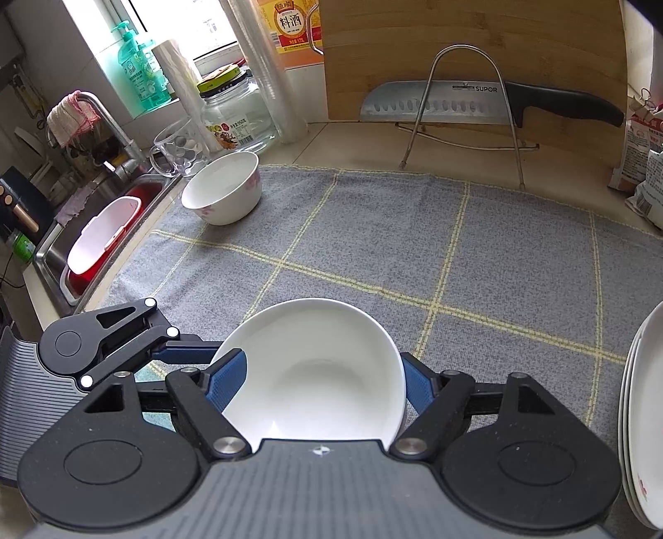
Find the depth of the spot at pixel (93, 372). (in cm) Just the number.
12.9
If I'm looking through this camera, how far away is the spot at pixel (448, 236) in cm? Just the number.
26.8
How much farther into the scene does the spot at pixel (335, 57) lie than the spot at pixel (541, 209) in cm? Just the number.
4.6
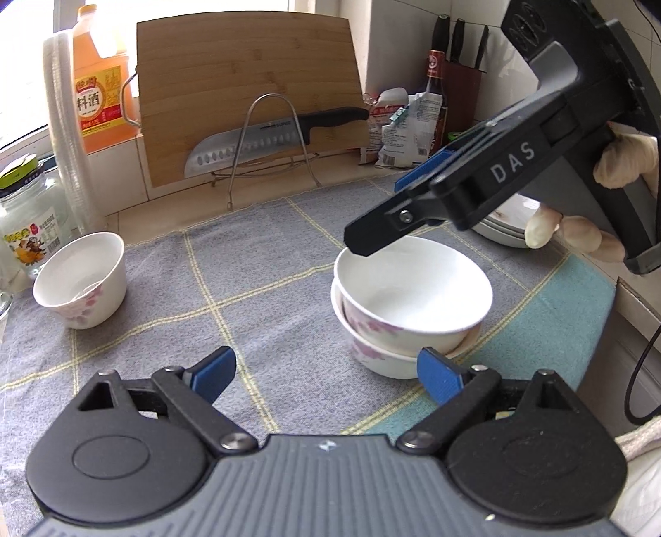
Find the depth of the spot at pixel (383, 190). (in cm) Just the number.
46.8
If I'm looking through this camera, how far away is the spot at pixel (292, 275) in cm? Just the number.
30.1
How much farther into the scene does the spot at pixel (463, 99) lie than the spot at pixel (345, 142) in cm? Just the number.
7.1
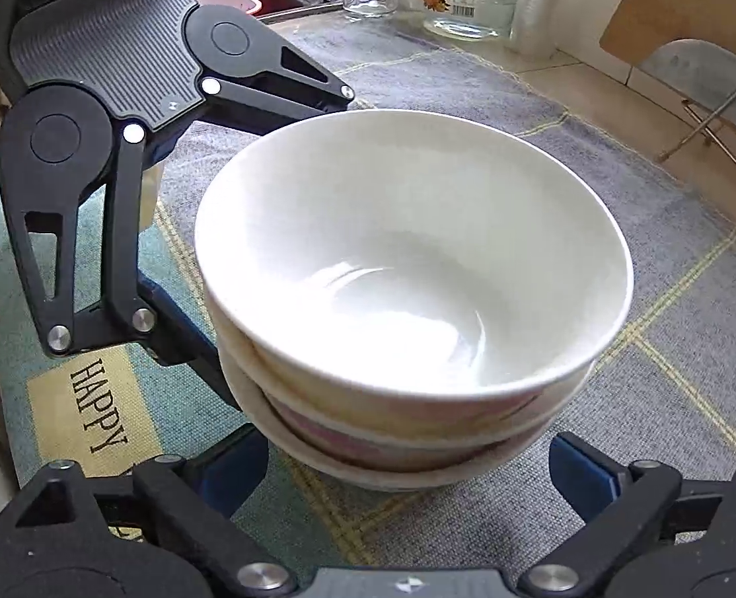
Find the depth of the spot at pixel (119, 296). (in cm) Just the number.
13.4
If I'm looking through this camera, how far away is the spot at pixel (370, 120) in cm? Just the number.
14.2
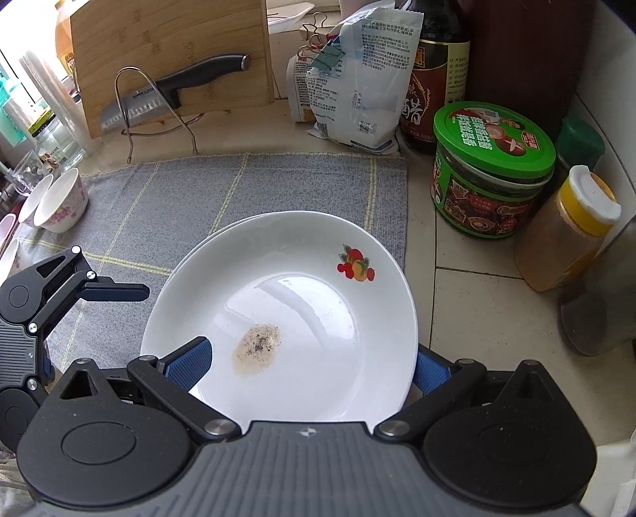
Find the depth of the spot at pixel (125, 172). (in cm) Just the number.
37.8
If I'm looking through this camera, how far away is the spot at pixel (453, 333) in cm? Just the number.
19.2
